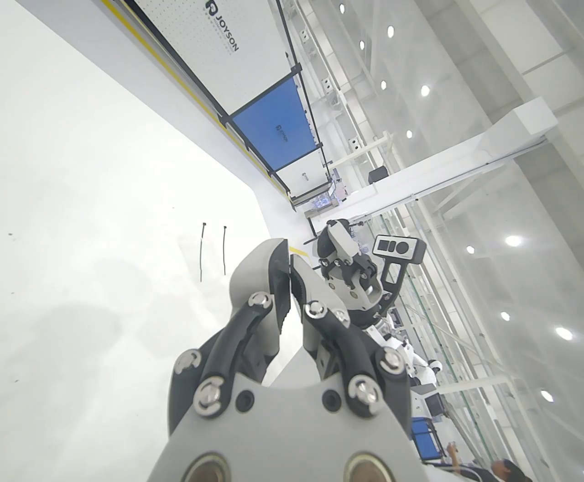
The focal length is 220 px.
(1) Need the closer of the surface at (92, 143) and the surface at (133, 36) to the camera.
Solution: the surface at (92, 143)
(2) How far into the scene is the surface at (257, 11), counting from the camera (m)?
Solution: 1.32 m
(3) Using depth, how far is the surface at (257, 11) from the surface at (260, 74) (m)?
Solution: 0.39 m
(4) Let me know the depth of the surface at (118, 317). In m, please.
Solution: 0.22 m
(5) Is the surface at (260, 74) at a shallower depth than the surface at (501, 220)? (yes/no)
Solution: yes
